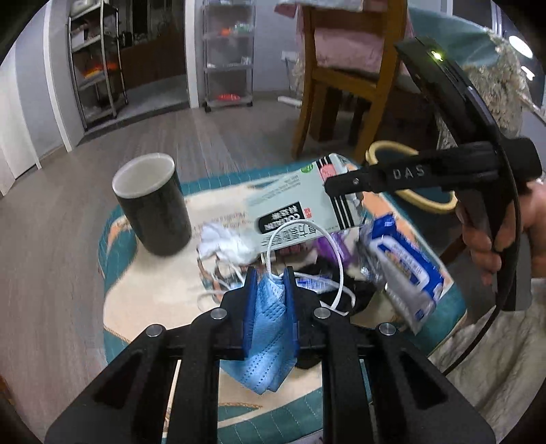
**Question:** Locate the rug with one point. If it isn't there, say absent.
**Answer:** (143, 301)

